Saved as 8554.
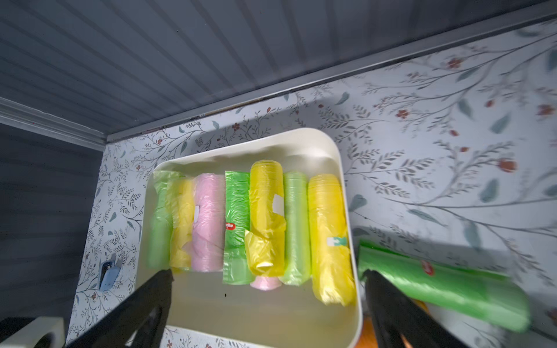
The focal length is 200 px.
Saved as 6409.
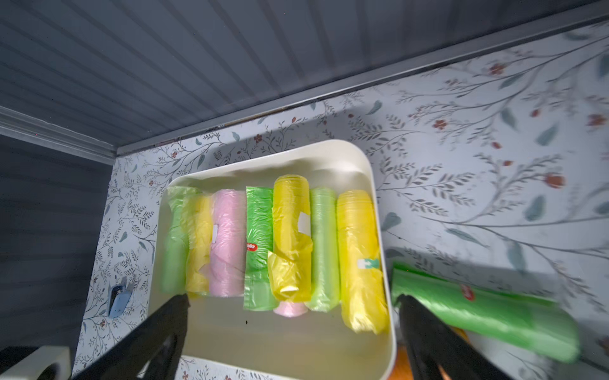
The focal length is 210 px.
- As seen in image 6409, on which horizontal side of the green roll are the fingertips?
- Left.
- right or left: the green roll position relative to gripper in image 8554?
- Right.
